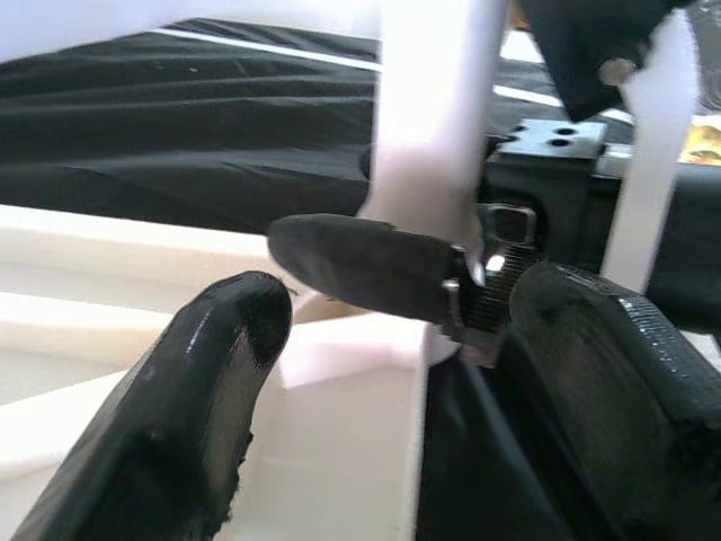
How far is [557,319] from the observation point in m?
0.080

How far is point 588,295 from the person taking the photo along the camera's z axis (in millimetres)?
74

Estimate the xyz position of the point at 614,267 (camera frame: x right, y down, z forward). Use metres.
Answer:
(0.062, -0.001, 0.111)

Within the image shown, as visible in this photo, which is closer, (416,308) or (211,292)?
(211,292)

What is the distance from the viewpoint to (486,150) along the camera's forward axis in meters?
0.142

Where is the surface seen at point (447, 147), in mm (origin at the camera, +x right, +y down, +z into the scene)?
(27, -39, 141)

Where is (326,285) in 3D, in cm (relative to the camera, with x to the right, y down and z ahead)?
(-1.0, 0.4, 13.2)

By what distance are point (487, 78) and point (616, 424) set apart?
0.104 m

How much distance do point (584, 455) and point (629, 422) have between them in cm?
1.3

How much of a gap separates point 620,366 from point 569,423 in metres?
0.018

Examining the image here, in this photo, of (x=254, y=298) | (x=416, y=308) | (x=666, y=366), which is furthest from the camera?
(x=416, y=308)

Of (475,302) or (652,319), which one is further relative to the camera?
(475,302)

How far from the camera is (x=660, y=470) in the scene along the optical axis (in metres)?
0.059

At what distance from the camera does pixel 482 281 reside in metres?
0.122

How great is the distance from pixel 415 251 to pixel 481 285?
0.070 ft

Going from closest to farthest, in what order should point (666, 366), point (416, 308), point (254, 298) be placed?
point (666, 366)
point (254, 298)
point (416, 308)

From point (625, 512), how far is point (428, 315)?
6.1 cm

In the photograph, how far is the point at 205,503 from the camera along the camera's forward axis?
6.2cm

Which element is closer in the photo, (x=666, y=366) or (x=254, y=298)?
(x=666, y=366)

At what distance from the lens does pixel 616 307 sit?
0.069 metres

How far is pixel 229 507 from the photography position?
0.070 meters

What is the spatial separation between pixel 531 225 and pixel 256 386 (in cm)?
8.4

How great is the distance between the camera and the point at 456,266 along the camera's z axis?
111 millimetres
